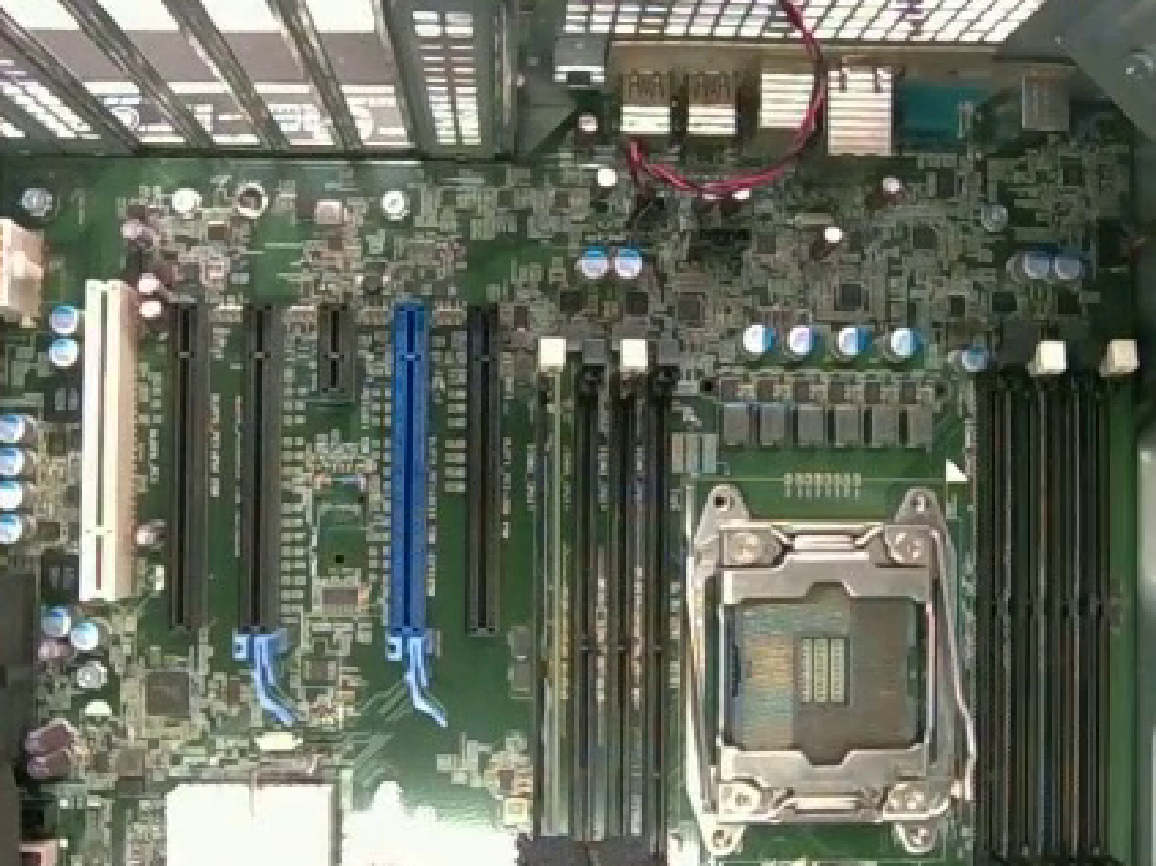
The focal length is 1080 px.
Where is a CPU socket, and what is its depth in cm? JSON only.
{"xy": [826, 717], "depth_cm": 30.0}
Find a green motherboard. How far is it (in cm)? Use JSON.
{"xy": [342, 799], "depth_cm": 29.9}
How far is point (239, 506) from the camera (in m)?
0.300
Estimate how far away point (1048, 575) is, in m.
0.302
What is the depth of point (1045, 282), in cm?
30.8
